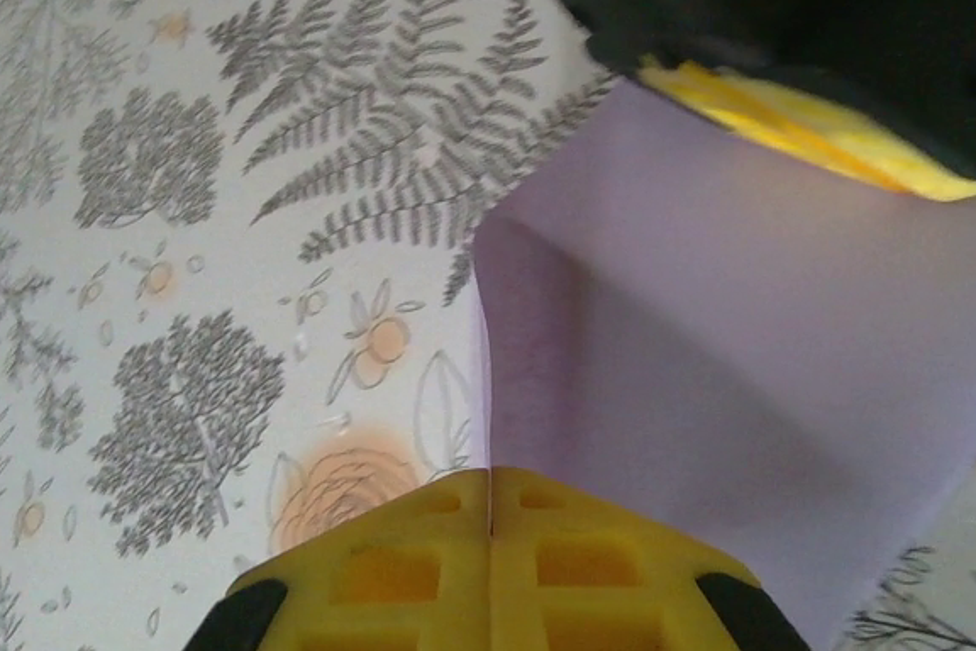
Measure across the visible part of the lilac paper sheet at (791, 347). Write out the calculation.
Actual span: about 10.1 cm
Edges: (519, 190), (973, 453)
Span in the image = sqrt((973 - 519)^2 + (453 - 190)^2) = 525 px
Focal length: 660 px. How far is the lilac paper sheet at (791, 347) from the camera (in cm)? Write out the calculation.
Depth = focal length * actual span / span in the image = 660 * 10.1 / 525 = 12.7 cm
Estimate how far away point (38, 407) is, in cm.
19.3
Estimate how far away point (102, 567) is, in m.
0.17
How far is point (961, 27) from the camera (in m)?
0.08
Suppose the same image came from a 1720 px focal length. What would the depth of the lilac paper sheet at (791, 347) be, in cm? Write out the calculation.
Depth = focal length * actual span / span in the image = 1720 * 10.1 / 525 = 33.1 cm
